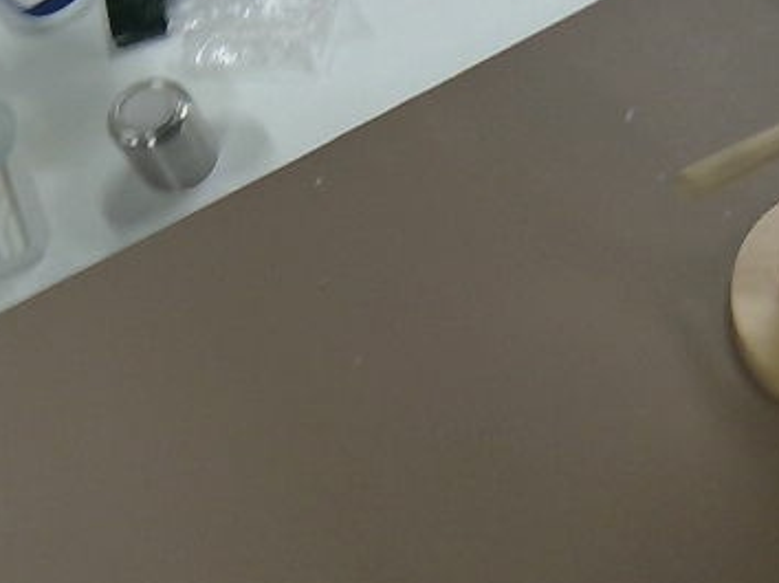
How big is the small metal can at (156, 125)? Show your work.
Physical span: about 7.7 cm
Edges: (130, 86), (196, 185)
Apparent span = sqrt((196 - 130)^2 + (185 - 86)^2) = 119 px
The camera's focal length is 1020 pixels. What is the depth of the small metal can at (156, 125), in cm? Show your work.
Depth = focal length * physical span / apparent span = 1020 * 7.7 / 119 = 66.0 cm
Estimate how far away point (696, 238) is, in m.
0.479
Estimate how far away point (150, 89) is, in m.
0.679
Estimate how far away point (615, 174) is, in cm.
50.2
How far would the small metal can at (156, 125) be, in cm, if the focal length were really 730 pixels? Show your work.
Depth = focal length * physical span / apparent span = 730 * 7.7 / 119 = 47.2 cm
